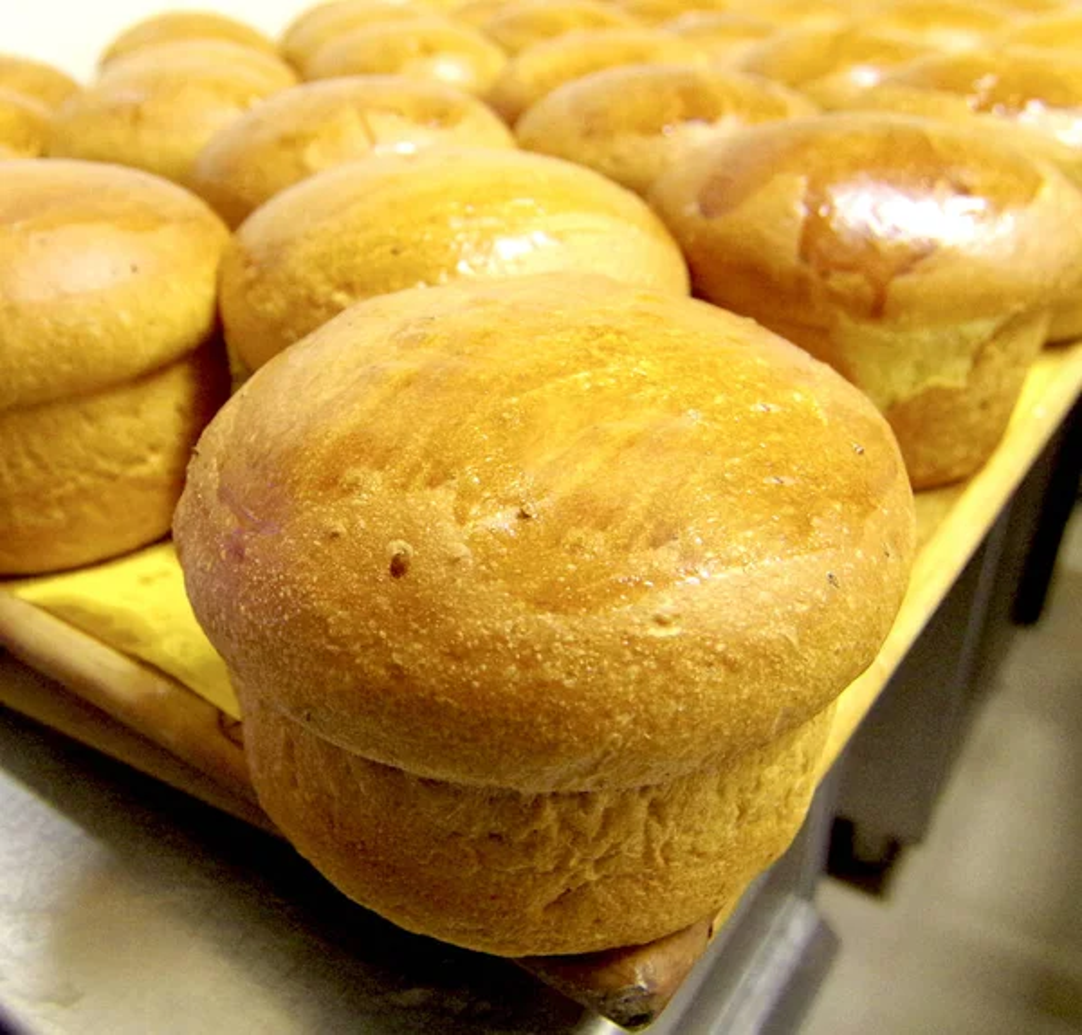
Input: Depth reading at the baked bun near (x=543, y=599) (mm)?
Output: 251
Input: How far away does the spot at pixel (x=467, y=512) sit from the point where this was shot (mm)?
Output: 257
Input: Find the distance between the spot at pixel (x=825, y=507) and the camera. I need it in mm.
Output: 268
